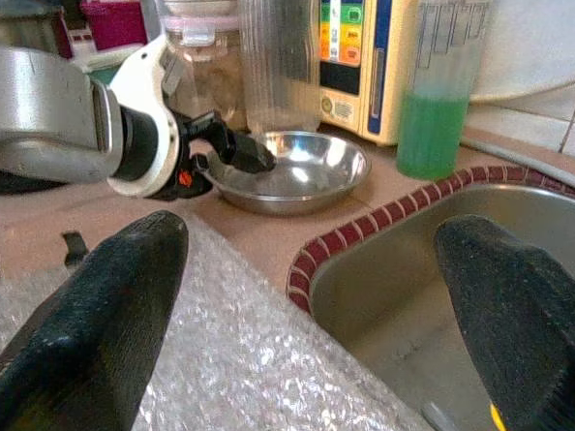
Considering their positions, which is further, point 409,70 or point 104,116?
point 409,70

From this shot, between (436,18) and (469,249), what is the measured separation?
0.308m

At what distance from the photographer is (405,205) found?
0.359 meters

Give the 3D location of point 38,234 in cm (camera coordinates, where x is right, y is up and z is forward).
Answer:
(-21.8, -1.7, 33.3)

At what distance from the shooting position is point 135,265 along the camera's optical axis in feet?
0.230

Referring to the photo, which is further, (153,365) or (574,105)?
(574,105)

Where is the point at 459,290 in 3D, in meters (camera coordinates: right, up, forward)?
(0.040, -0.017, 0.090)

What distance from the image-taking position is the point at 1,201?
389 mm

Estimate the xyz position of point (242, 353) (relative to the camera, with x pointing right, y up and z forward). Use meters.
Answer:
(-0.023, -0.069, 0.194)

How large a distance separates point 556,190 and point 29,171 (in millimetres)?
447

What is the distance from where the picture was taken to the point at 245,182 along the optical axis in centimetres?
39.4

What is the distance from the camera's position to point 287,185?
1.304 feet

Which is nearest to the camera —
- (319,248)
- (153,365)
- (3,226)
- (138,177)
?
(153,365)

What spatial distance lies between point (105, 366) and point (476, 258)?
0.073m

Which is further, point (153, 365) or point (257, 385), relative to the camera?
point (257, 385)

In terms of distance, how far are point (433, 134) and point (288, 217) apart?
0.161 metres

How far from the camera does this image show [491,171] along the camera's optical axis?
41.4 cm

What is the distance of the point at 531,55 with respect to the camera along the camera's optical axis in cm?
43.3

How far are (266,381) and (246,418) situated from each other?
0.064 feet

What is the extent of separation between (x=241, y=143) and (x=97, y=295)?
9.14 inches

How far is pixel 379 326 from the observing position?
1.281 ft

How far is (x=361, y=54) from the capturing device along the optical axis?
1.328 feet

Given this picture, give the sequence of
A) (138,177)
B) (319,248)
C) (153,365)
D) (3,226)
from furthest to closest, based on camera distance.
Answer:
(3,226) > (319,248) > (138,177) > (153,365)
